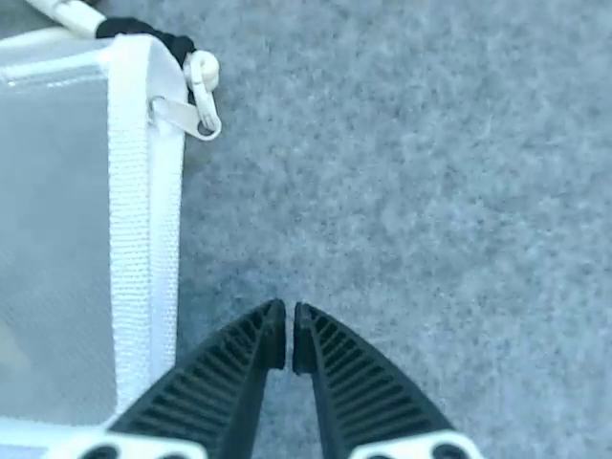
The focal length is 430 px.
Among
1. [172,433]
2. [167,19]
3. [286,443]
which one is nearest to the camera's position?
[172,433]

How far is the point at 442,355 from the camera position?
13.4 centimetres

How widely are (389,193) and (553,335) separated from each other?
66mm

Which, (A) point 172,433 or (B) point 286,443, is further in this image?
(B) point 286,443

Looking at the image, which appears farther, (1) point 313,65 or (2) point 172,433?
(1) point 313,65

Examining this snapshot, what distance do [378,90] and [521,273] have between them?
0.249 ft

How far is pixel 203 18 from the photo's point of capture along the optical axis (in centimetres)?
15.7

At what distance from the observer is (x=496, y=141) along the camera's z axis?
0.467 ft

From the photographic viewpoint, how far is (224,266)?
0.464ft

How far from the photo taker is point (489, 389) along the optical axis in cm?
13.1

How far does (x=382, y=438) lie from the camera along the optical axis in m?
0.079

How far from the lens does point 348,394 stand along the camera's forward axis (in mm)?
90

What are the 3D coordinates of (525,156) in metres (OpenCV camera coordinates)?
(0.068, -0.024, 0.141)

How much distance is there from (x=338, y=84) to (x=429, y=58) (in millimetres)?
32

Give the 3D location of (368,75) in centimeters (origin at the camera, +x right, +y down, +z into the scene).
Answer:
(1.8, -5.3, 14.9)

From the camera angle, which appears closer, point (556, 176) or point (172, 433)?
point (172, 433)

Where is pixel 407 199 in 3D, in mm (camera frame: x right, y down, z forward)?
(30, -10, 141)

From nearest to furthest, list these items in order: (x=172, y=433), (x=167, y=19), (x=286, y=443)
(x=172, y=433) < (x=286, y=443) < (x=167, y=19)

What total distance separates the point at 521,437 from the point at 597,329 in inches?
1.57

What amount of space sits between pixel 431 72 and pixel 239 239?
0.086 m

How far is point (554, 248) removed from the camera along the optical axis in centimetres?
13.6

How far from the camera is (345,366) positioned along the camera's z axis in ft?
0.322
